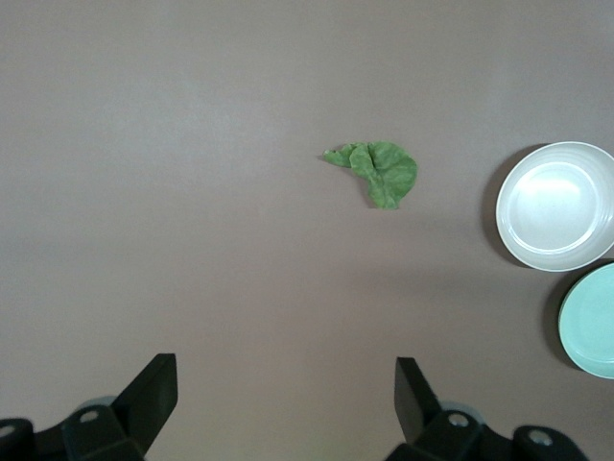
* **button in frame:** No
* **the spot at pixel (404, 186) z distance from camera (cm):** 58
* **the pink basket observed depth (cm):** No pink basket visible
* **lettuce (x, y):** (383, 170)
